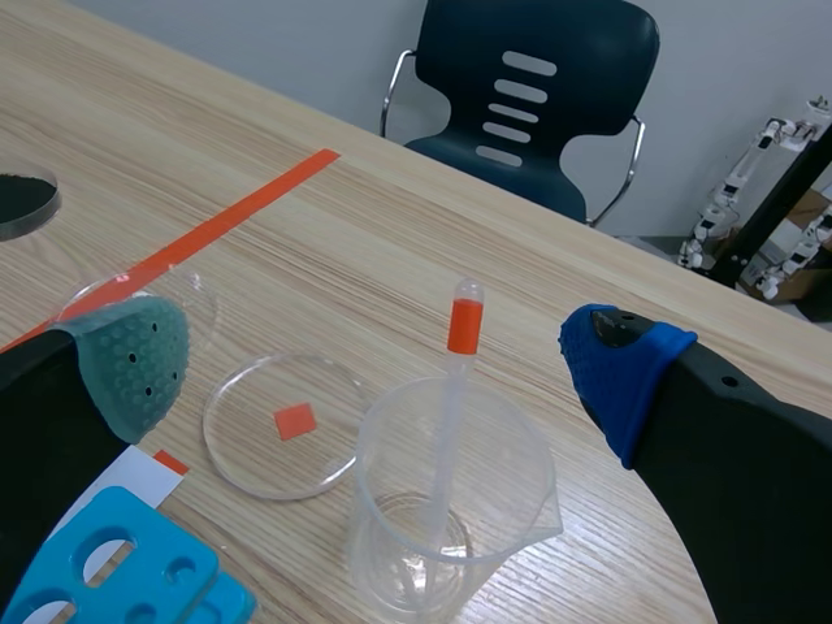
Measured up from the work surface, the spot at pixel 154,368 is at 17.5 cm.
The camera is 26.4 cm above the work surface.
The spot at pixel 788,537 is 20.9 cm above the work surface.
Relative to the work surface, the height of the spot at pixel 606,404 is 18.6 cm.
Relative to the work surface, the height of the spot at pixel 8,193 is 0.0 cm.
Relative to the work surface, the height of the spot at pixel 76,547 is 7.4 cm.
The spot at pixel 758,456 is 21.2 cm above the work surface.
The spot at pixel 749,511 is 20.5 cm above the work surface.
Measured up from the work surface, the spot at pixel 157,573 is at 7.4 cm.
